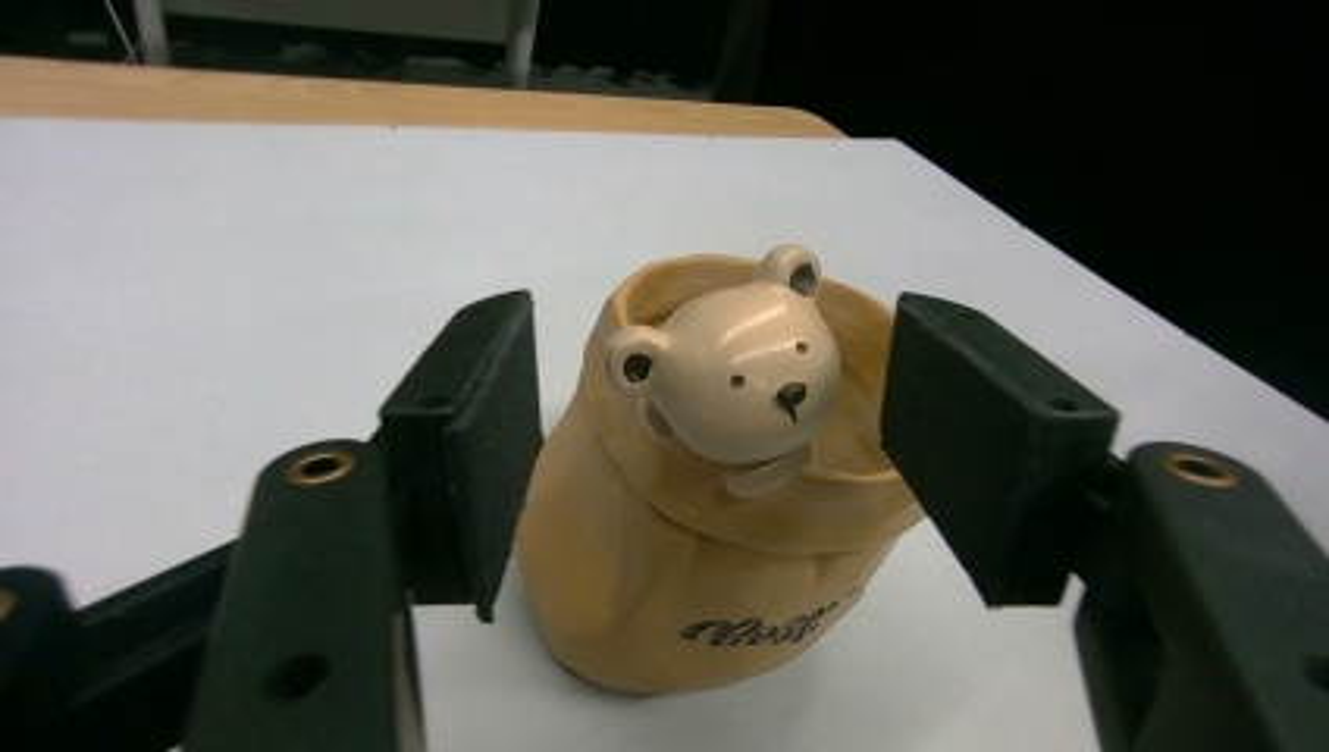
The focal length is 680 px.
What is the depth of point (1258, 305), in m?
0.690
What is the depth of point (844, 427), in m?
0.164
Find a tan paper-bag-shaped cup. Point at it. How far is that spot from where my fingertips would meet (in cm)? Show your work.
Where the fingertips would meet: pixel (693, 347), depth ≈ 10.8 cm
Tan paper-bag-shaped cup: pixel (700, 559), depth ≈ 12.2 cm
Forward = object depth - fingertip depth = 12.2 - 10.8 = 1.4 cm
Right of the fingertips ≈ 0.2 cm
Down from the fingertips ≈ 3.7 cm
Straight-line distance = sqrt(forward^2 + right^2 + down^2) = sqrt(1.4^2 + 0.2^2 + 3.7^2) = 4.0 cm
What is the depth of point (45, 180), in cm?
22.7
